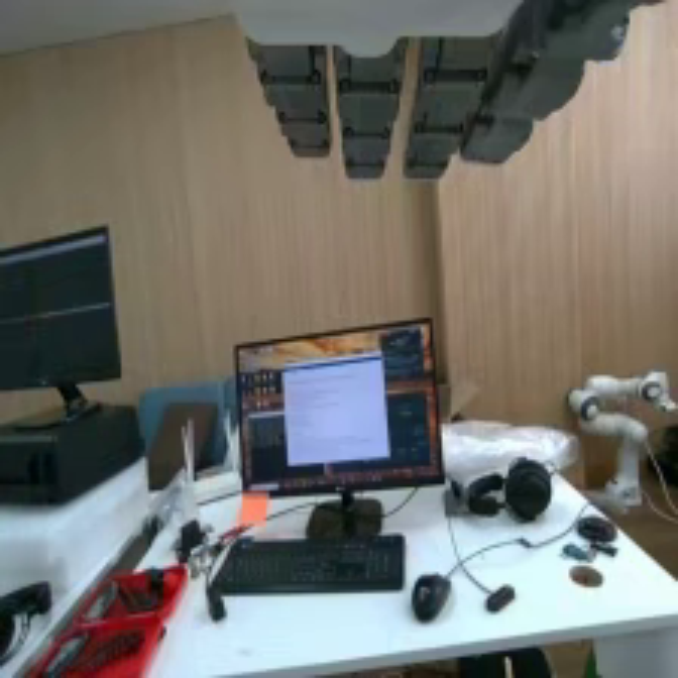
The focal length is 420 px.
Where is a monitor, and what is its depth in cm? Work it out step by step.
Location: (258, 431)
Edge pixels: (240, 419), (436, 400)
Apparent size = sqrt((436 - 240)**2 + (419 - 400)**2) = 197 px
Physical size ~ 52.0 cm
Depth = focal length * physical size / apparent size = 420 * 52.0 / 197 = 110.9 cm
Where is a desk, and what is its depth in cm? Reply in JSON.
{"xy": [273, 618], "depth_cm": 82.9}
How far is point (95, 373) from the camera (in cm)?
114.1
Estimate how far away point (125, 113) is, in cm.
267.6
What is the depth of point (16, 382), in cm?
120.9
